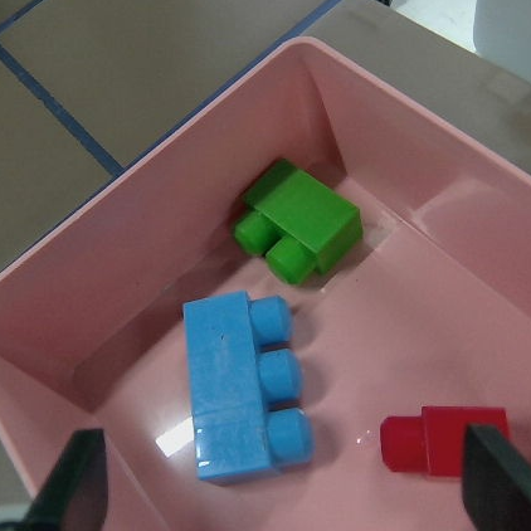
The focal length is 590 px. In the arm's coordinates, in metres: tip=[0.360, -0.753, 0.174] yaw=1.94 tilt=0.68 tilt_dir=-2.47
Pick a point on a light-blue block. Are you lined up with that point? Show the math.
Light-blue block: at (244, 439)
Where the gripper would land if it went straight down: (341, 500)
Gap right in the image: about -0.042 m
Gap up in the image: about 0.026 m
Image right, in the arm's axes = (cos(yaw), sin(yaw)) = (cos(1.94), sin(1.94)) = (-0.361, 0.933)
Image up, in the arm's axes = (-sin(yaw), cos(yaw)) = (-0.933, -0.361)
Move = gap right * image right + gap up * image up = -0.042 * (-0.361, 0.933) + 0.026 * (-0.933, -0.361) = (-0.009, -0.049) m
Target = tip + move = (0.360, -0.753) + (-0.009, -0.049) = (0.351, -0.802) m
Length of the move = sqrt((-0.009)^2 + (-0.049)^2) = 0.050 m
Lined up (within 0.02 m)? 0.050 >= 0.02, so no
